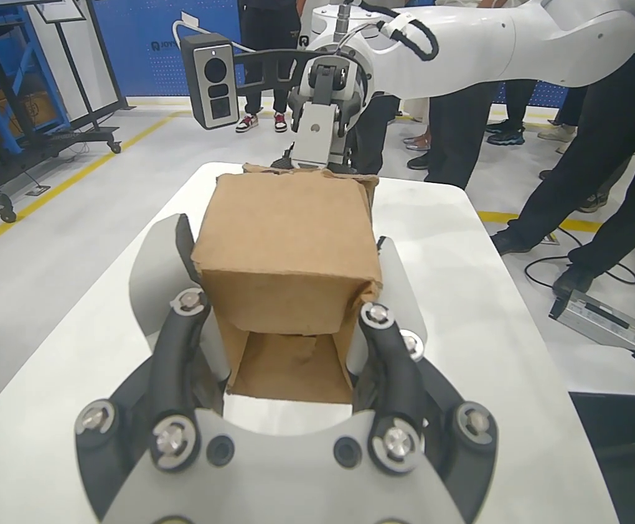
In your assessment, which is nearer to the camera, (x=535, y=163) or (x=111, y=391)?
(x=111, y=391)

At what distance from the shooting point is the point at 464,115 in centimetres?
111.2

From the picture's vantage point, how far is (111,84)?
9.007ft

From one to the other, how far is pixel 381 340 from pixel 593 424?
29.61 inches

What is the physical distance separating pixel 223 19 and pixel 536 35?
298.4 cm

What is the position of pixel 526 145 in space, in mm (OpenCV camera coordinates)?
(1620, -902, 2342)

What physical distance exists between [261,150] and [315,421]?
2124 millimetres

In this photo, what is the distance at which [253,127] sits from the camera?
98.74 inches

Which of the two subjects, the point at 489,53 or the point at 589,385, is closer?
the point at 489,53

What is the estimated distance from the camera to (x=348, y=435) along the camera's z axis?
6.4cm

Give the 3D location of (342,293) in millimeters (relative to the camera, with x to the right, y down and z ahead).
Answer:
(9, 11, 105)

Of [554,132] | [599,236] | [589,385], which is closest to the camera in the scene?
[589,385]

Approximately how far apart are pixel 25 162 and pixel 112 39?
5.678 feet

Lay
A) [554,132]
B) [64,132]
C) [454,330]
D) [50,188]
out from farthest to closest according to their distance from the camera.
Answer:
[554,132] → [64,132] → [50,188] → [454,330]

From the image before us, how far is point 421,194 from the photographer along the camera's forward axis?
63.0 centimetres

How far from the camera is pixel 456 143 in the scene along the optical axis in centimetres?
120.5

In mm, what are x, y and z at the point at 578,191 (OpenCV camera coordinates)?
(967, -258, 1130)

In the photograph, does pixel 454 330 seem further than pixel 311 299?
Yes

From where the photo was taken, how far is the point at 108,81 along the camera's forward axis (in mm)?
2710

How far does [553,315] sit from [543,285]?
175 mm

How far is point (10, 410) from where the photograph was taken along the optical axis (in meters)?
0.260

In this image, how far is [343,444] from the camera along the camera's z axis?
0.210 feet

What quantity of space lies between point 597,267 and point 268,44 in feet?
7.381
